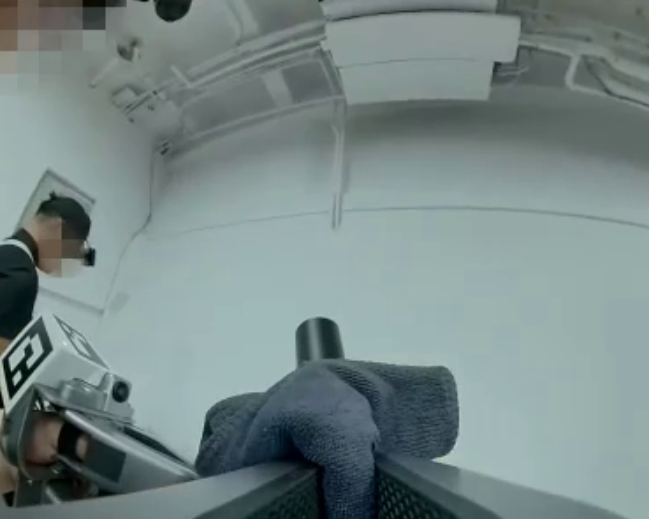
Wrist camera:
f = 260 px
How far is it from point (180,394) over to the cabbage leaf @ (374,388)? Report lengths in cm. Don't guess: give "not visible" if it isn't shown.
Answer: not visible
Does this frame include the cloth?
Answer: Yep
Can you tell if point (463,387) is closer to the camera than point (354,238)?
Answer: Yep
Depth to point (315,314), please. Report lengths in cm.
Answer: 126.1cm, roughly.
